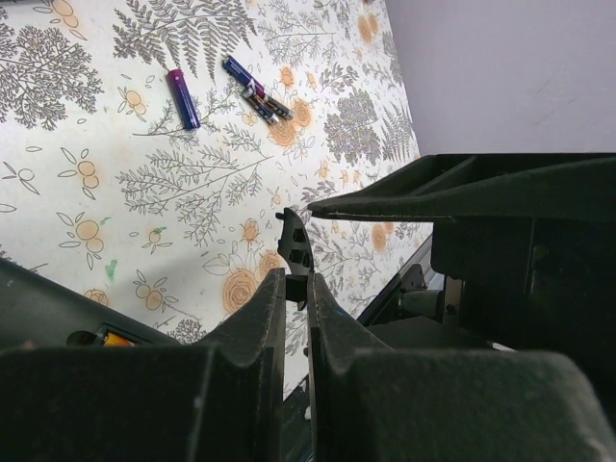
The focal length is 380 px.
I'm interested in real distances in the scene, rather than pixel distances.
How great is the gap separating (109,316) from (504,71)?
66.5 cm

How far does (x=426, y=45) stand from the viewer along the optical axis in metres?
0.652

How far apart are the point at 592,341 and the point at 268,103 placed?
0.297 meters

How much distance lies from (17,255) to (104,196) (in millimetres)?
56

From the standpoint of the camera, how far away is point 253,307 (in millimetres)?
103

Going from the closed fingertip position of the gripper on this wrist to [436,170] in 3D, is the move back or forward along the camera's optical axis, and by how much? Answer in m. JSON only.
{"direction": "forward", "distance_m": 0.036}

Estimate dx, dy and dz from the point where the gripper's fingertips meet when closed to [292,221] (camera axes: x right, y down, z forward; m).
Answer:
(-0.003, -0.024, 0.029)

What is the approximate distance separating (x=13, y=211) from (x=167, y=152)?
0.339 ft

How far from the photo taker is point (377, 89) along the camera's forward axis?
562 mm

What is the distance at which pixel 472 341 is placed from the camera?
0.570 ft

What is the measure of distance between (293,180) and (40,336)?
0.825 ft

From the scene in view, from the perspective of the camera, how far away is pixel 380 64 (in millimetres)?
578

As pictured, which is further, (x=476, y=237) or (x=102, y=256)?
(x=102, y=256)

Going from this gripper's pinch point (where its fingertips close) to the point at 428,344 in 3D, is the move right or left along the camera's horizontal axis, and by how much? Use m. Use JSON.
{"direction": "right", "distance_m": 0.058}

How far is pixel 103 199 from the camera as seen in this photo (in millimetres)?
228

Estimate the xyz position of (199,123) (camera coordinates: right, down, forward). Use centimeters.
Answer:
(-7.5, -8.3, 28.1)

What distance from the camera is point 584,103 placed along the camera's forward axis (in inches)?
22.17

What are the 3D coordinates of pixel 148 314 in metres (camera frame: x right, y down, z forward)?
(-0.098, 0.052, 0.243)

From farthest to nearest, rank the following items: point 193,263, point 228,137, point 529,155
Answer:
point 228,137 → point 193,263 → point 529,155

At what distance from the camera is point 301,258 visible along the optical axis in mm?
161

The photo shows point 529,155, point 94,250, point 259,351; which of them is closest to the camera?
point 259,351

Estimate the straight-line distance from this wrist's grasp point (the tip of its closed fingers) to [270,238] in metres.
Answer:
0.196

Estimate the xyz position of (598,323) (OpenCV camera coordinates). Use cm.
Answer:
(11.1, 3.3, 14.0)

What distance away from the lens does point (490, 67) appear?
2.010ft

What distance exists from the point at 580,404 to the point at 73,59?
275mm

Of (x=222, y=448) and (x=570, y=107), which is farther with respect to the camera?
(x=570, y=107)
